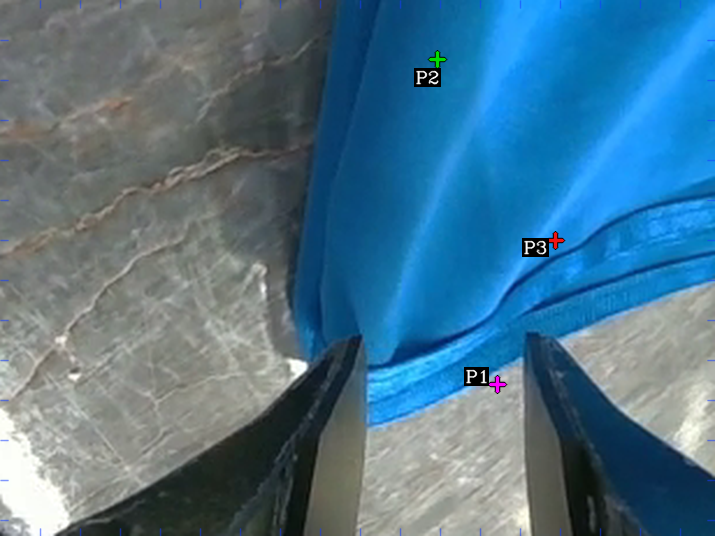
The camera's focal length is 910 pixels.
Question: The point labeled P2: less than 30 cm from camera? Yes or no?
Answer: Yes.

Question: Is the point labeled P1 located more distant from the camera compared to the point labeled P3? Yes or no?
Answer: Yes.

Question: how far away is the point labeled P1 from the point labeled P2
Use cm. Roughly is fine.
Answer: About 12 cm.

